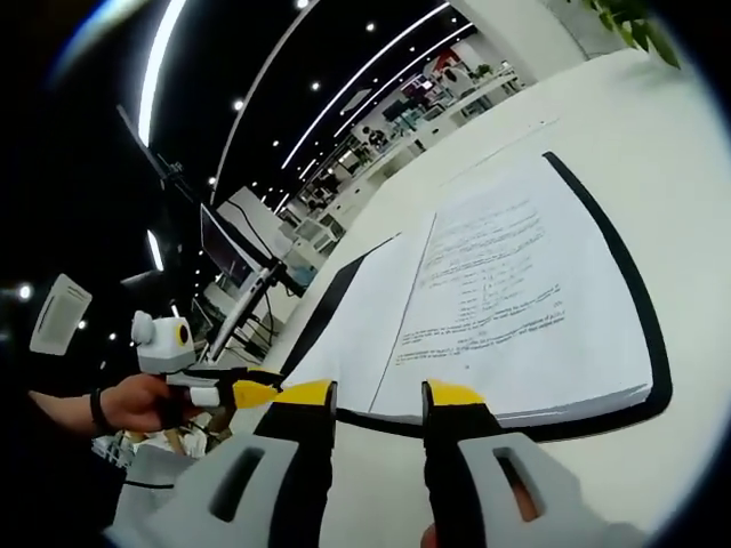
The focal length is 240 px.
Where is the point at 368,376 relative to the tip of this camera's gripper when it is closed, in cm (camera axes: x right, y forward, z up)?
(-1.0, 7.9, -2.4)

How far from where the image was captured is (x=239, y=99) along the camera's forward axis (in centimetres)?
206.9

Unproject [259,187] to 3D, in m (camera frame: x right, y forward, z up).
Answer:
(-2.685, 4.908, 2.155)

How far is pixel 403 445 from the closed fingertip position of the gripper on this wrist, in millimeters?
55

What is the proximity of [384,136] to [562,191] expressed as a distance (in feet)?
19.59

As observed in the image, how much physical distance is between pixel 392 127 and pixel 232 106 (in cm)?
393.0

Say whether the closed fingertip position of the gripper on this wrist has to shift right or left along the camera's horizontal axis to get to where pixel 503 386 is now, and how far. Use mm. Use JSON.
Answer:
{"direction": "right", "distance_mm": 65}

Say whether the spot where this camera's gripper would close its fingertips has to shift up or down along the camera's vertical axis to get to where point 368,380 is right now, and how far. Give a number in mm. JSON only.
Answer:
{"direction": "down", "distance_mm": 27}

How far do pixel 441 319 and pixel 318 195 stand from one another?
213.21 inches

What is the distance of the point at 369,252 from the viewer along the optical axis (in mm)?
492

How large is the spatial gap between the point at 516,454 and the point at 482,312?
11.9 cm

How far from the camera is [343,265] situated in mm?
573

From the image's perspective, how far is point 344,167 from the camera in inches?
206.27

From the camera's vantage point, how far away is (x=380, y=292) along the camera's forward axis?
308 mm

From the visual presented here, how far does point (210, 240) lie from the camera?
602 mm

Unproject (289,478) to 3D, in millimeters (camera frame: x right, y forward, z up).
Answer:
(-21, 42, -50)

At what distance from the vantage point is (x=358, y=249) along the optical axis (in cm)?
57.5

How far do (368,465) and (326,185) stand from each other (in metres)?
5.45

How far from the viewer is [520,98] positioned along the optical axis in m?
0.53

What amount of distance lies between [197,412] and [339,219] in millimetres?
2934

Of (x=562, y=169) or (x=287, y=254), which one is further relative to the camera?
(x=287, y=254)

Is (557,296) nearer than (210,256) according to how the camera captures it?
Yes

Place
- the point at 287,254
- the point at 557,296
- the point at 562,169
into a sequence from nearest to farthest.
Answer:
the point at 557,296 < the point at 562,169 < the point at 287,254

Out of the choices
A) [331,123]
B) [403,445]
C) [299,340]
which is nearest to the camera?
[403,445]

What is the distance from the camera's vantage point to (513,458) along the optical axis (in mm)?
48

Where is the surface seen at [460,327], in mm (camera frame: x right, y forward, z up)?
(63, 165, -34)

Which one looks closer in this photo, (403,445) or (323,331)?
(403,445)
